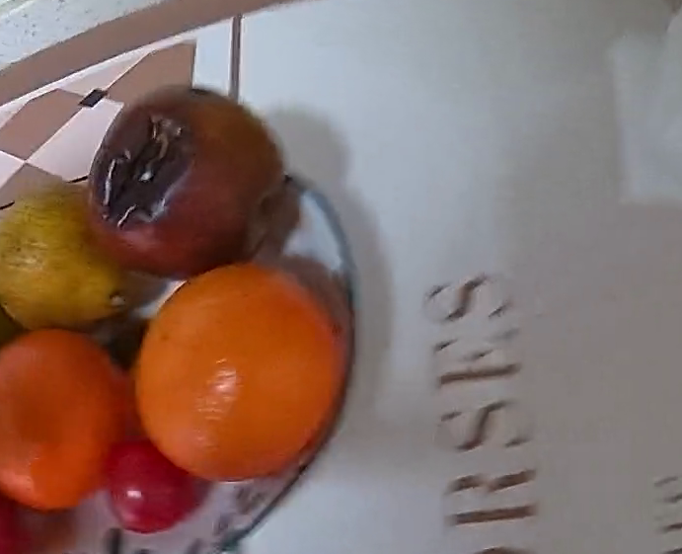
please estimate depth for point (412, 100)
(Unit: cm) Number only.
25.6

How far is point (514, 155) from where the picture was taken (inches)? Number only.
9.2

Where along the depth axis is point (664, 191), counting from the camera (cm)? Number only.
21.1

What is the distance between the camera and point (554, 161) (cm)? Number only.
22.9

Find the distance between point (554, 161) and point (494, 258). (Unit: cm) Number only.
5.0

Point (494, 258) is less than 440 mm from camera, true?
yes

